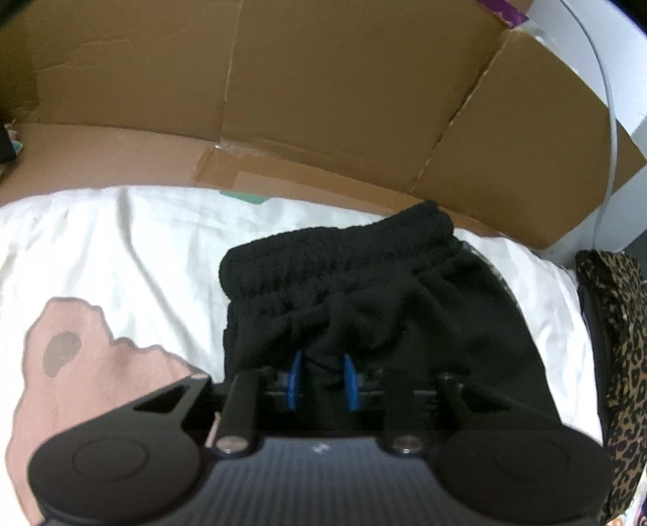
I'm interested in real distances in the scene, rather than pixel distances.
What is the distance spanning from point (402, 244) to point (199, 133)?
234 mm

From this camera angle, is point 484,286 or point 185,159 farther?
point 185,159

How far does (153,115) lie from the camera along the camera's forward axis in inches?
9.30

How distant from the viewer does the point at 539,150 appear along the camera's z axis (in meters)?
0.231

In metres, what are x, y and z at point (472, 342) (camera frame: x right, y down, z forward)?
(0.092, 0.036, 0.165)

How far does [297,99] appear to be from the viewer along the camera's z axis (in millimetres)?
232

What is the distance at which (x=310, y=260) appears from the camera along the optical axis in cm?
14.5

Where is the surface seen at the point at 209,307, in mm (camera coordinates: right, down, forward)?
(-62, 14, 157)

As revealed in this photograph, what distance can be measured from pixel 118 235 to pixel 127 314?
56mm

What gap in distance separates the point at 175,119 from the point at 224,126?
5.5 centimetres

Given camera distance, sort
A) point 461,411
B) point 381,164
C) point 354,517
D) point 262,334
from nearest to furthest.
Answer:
point 354,517 → point 461,411 → point 262,334 → point 381,164

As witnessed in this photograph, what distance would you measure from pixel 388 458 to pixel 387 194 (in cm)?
26.4

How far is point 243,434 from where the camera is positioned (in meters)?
0.062

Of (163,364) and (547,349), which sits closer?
(163,364)

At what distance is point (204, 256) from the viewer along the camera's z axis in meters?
0.172

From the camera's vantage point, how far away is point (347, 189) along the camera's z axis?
0.266 meters

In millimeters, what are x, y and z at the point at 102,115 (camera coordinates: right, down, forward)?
(-243, -185, 223)

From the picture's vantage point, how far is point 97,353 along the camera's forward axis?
0.124m

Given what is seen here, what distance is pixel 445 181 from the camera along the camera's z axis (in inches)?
11.30

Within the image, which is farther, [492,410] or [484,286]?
[484,286]

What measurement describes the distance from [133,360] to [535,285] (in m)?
0.341

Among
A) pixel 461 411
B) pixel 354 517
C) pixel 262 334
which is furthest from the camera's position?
pixel 262 334

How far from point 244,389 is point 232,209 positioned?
0.477ft
